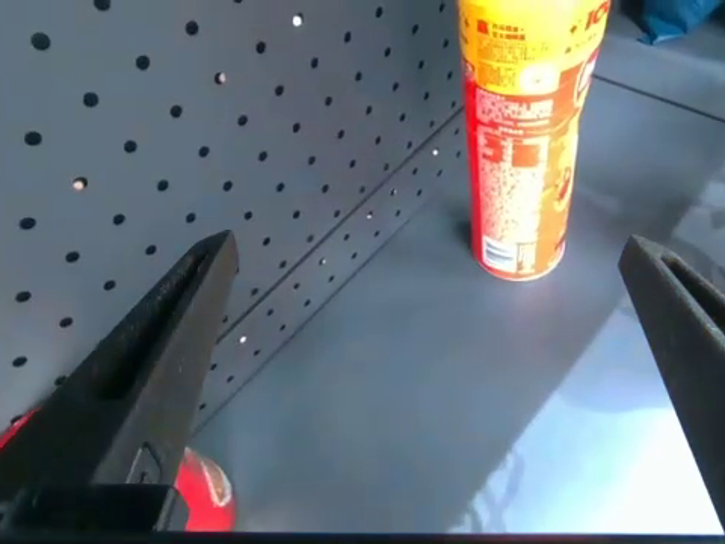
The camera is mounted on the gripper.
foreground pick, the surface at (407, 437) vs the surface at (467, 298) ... The surface at (407, 437)
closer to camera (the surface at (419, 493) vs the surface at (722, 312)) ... The surface at (722, 312)
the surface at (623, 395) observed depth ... 28 centimetres
